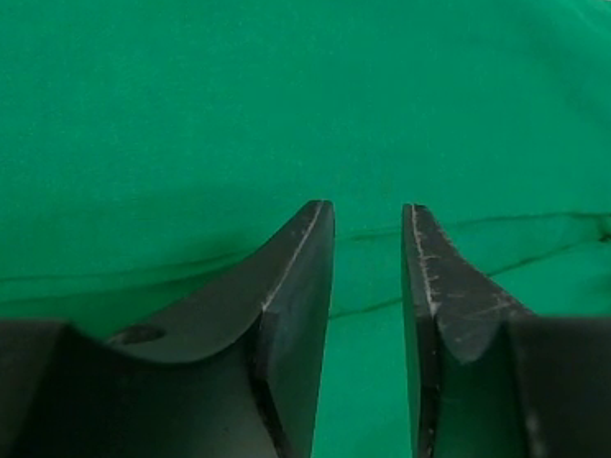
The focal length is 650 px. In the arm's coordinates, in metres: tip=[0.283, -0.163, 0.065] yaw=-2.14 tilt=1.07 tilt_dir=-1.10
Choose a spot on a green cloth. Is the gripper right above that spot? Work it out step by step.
Green cloth: pixel (135, 61)
Where the gripper would land: (248, 199)
Error right in the image ≈ -0.032 m
Error up in the image ≈ 0.038 m
Image right, in the arm's axes = (cos(yaw), sin(yaw)) = (cos(-2.14), sin(-2.14)) = (-0.539, -0.842)
Image up, in the arm's axes = (-sin(yaw), cos(yaw)) = (0.842, -0.539)
Move = error right · image right + error up · image up = -0.032 · (-0.539, -0.842) + 0.038 · (0.842, -0.539) = (0.049, 0.006) m
Target = tip + move = (0.283, -0.163) + (0.049, 0.006) = (0.332, -0.157) m
Distance to move = √(0.049² + 0.006²) = 0.049 m
Lined up (within 0.02 m)? 0.049 ≥ 0.02, so no
